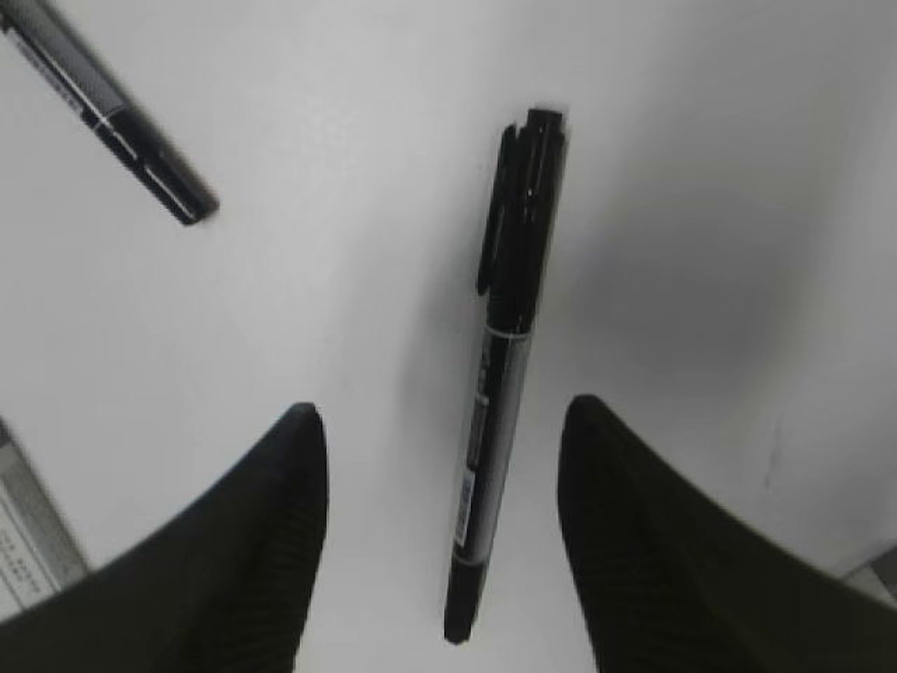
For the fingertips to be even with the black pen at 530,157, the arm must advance 4.3 cm.
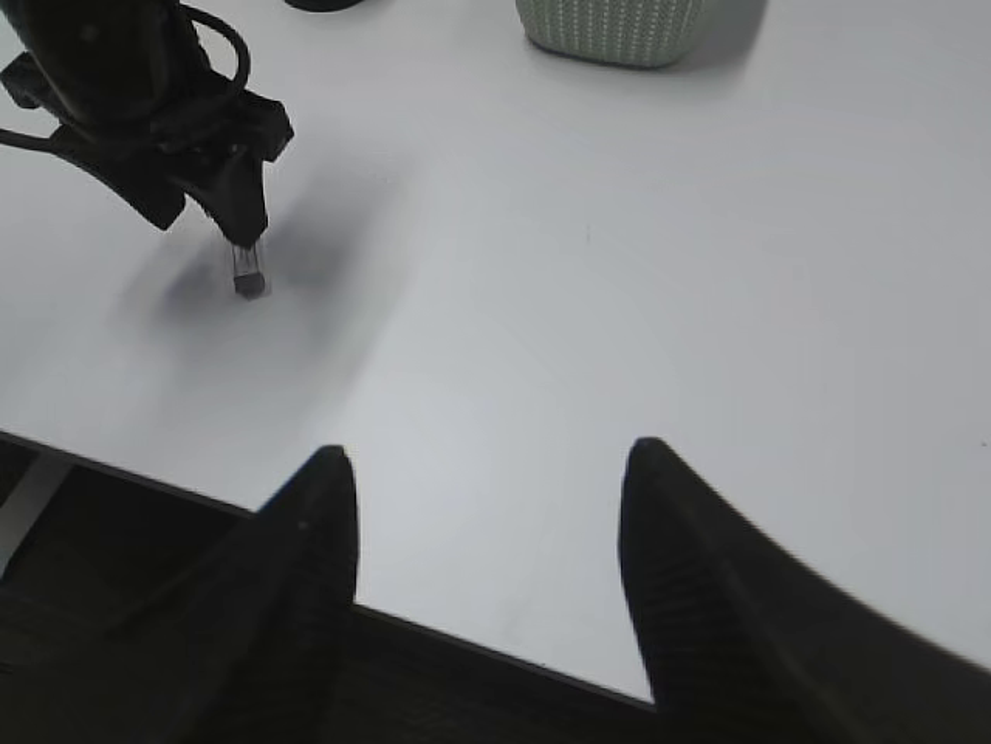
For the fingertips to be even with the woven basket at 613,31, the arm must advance 43.5 cm.
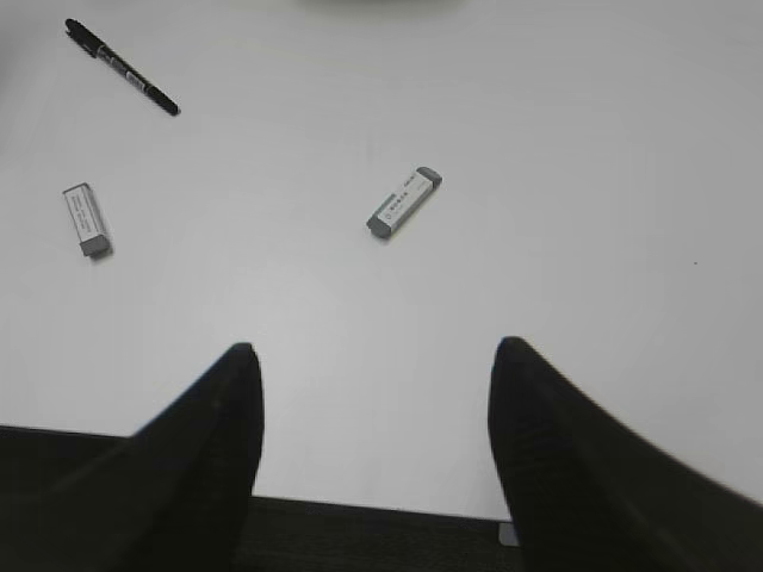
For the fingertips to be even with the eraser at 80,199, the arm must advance 28.1 cm.
